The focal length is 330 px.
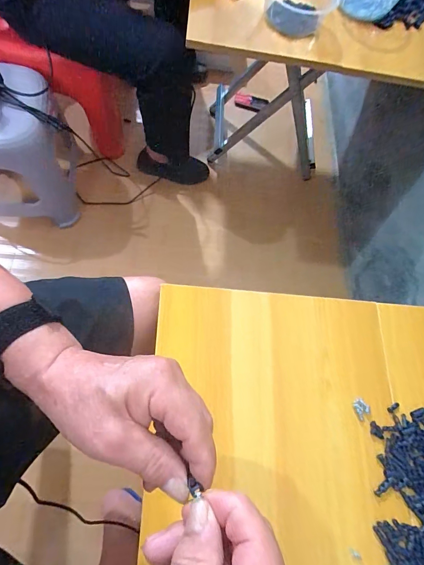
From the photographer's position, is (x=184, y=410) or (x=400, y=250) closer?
(x=184, y=410)

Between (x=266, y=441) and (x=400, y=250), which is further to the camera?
(x=400, y=250)

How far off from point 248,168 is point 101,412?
3.667ft

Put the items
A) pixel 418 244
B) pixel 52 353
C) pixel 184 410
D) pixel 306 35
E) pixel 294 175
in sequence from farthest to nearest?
1. pixel 294 175
2. pixel 418 244
3. pixel 306 35
4. pixel 52 353
5. pixel 184 410

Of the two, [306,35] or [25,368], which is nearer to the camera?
[25,368]

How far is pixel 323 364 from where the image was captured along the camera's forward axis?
411 millimetres

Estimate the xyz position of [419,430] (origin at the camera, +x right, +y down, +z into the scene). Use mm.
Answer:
(244, 176, 408)

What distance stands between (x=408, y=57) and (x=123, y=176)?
2.550 feet

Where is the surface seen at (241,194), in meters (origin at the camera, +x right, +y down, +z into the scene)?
(0.096, -0.302, 1.157)

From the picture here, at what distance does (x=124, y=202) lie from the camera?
1.072 m

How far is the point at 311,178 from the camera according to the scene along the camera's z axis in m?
1.169

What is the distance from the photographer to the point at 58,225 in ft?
3.272

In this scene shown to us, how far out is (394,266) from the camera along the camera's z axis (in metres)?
0.871

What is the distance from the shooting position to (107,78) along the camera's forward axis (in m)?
0.906

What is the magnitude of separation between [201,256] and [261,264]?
19.3cm

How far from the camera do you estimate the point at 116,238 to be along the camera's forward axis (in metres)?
1.033

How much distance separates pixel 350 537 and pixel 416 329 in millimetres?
264

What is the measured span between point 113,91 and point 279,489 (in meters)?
1.034

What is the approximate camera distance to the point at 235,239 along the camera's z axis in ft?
3.534

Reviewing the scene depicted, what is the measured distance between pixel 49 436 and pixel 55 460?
40.2 centimetres

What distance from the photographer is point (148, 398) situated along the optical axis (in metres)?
0.197

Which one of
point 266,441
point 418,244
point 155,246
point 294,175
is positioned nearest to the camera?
point 266,441

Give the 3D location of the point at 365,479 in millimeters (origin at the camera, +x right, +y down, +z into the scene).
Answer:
(169, 219, 377)
